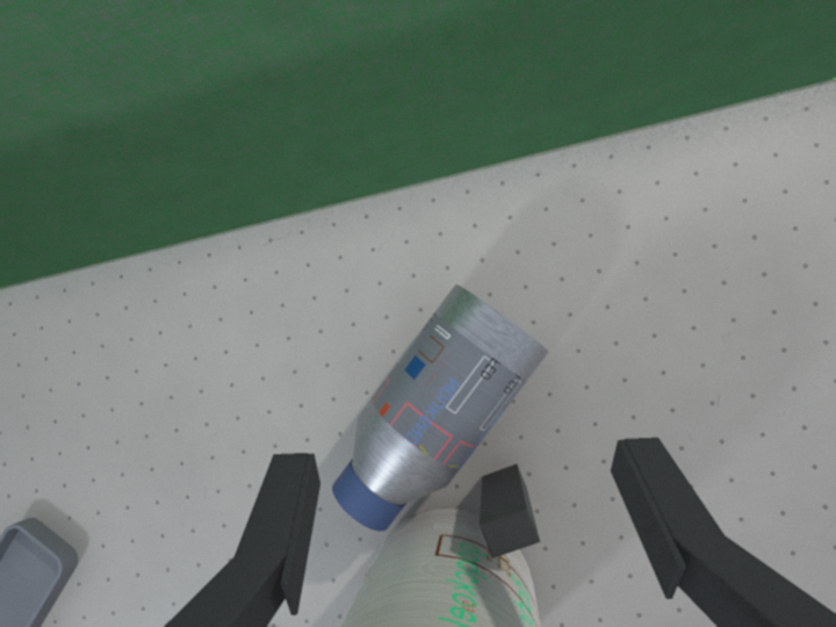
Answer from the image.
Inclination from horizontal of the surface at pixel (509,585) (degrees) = 90
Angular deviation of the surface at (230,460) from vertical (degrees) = 90
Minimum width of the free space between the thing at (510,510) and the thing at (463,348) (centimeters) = 1.2
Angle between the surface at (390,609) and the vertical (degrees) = 0
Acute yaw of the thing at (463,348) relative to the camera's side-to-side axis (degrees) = 53
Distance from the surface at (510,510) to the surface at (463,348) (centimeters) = 5.9
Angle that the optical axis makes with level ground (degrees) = 81
